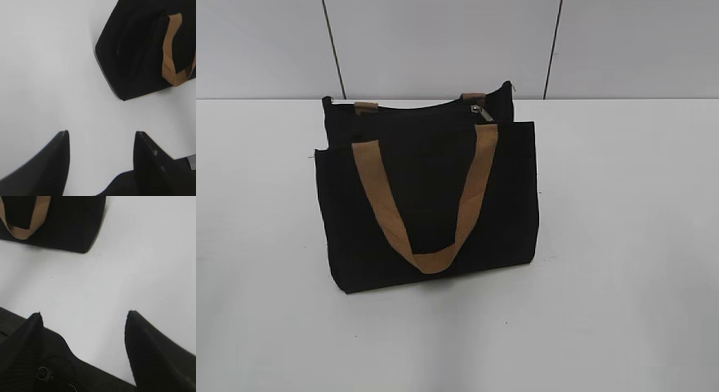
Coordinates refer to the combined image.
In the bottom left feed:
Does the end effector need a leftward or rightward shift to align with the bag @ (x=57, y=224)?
It's left for the bag @ (x=57, y=224).
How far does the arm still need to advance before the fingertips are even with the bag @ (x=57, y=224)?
The bag @ (x=57, y=224): 12 inches.
